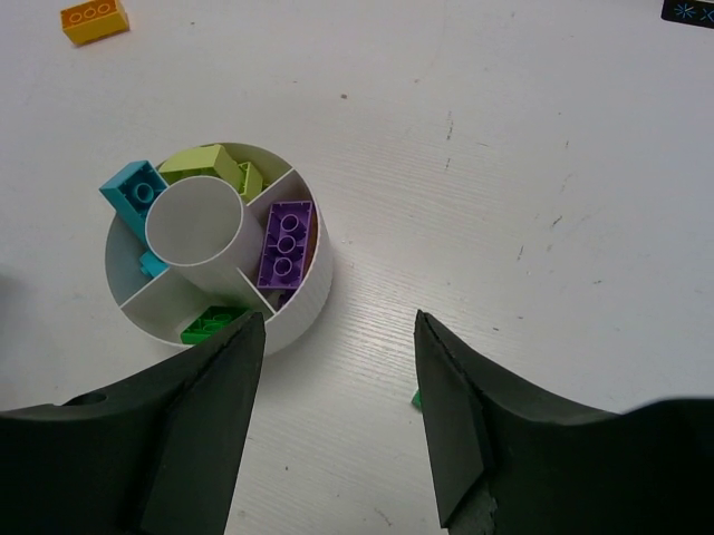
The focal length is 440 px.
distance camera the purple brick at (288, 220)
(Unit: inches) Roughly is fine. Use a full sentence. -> Looking through the camera, the purple brick at (288, 220) is about 12 inches away.
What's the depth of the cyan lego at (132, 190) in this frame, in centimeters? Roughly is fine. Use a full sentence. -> The distance from the camera to the cyan lego at (132, 190) is 29 centimeters.
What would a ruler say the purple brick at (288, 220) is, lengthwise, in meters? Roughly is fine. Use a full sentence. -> Along its longest axis, the purple brick at (288, 220) measures 0.06 meters.
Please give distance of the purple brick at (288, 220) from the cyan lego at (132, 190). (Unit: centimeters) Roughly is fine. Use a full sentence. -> The real-world distance between the purple brick at (288, 220) and the cyan lego at (132, 190) is approximately 10 centimeters.
